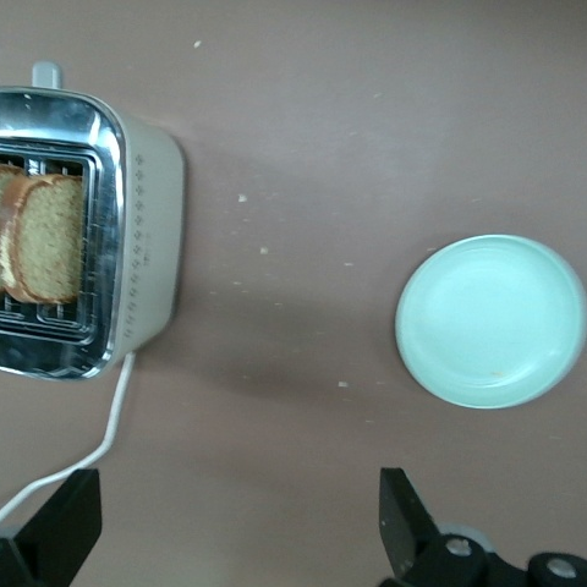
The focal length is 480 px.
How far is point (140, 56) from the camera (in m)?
0.542
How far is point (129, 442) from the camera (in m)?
0.629
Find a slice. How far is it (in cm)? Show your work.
Pixel: (40, 217)
Endpoints: (38, 302), (42, 176)
Apparent size = sqrt((42 - 38)**2 + (302 - 176)**2) = 126 px
True size ~ 10.1 cm
Depth = focal length * true size / apparent size = 480 * 10.1 / 126 = 38.5 cm
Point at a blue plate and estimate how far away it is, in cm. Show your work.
Pixel: (492, 317)
Endpoints: (492, 235), (492, 407)
Apparent size = 407 - 235 = 172 px
True size ~ 19.9 cm
Depth = focal length * true size / apparent size = 480 * 19.9 / 172 = 55.5 cm
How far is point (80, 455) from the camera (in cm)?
64.1
